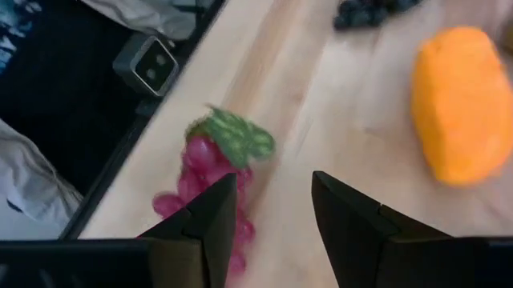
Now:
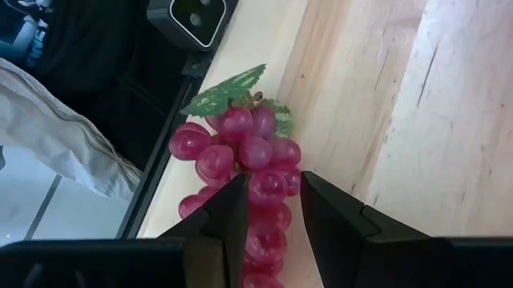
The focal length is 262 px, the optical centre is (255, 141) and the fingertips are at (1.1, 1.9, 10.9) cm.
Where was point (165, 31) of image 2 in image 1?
[126, 79]
